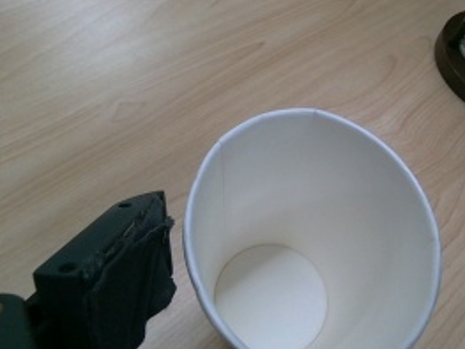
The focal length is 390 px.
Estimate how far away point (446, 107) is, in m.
0.263
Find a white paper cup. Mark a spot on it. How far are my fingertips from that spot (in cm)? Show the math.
Where the fingertips would meet: pixel (324, 212), depth ≈ 11.2 cm
White paper cup: pixel (312, 248), depth ≈ 18.1 cm
Forward = object depth - fingertip depth = 18.1 - 11.2 = 6.9 cm
Right of the fingertips ≈ 0.1 cm
Down from the fingertips ≈ 1.8 cm
Straight-line distance = sqrt(forward^2 + right^2 + down^2) = sqrt(6.9^2 + 0.1^2 + 1.8^2) = 7.1 cm
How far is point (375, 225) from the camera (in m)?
0.135
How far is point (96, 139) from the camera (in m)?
0.203
